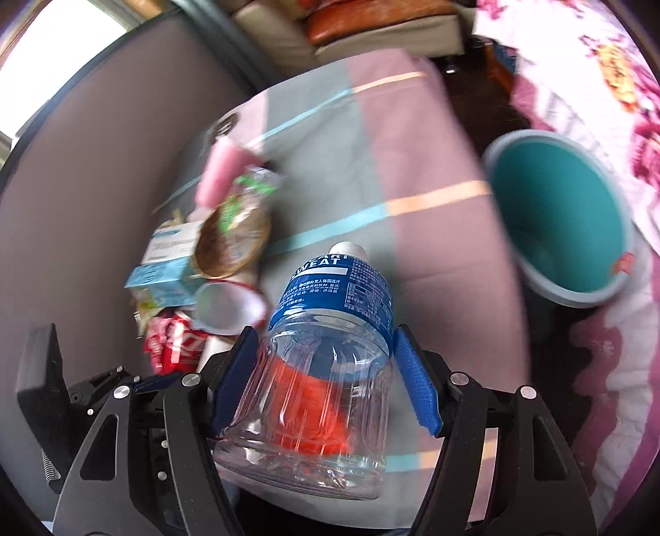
How far is the spot at pixel (425, 378) from me, looking through this camera in centimeters? A rough figure will do.
8

How far is the spot at pixel (433, 140) from me, looking through this camera in centimeters? A rough figure will do.
22

How far is the spot at pixel (438, 149) from me, looking through this camera in centimeters? A rough figure will do.
21

How far is the spot at pixel (232, 224) from me, looking through this camera in centimeters? A rough figure will do.
23

How far is the spot at pixel (320, 212) from me, looking through this camera in centimeters? A rough figure will do.
25

How far is the spot at pixel (161, 362) from me, looking through this camera in centimeters? A rough figure will do.
22

What depth would a depth sensor at the camera report for the spot at pixel (243, 69) in centimeters? A rough figure will do.
79

